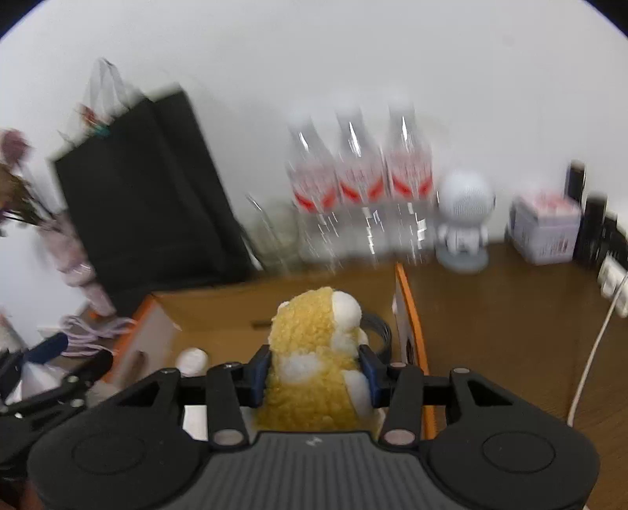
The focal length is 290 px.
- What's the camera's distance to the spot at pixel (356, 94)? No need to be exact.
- ~12 in
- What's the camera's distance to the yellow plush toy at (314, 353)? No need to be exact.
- ~5 in
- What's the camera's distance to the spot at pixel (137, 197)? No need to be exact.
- ~12 in
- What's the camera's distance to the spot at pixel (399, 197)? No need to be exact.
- ~13 in
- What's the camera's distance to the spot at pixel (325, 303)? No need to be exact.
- ~5 in
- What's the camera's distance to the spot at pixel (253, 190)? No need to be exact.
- ~16 in
